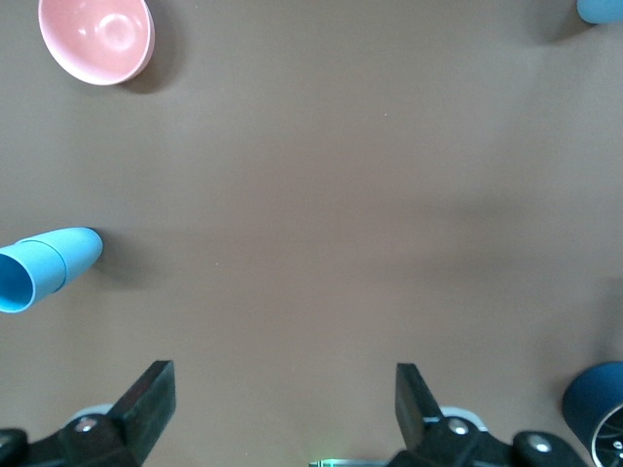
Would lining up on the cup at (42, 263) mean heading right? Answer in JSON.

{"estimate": false}

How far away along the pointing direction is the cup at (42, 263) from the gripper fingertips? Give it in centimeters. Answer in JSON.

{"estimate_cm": 29.9}

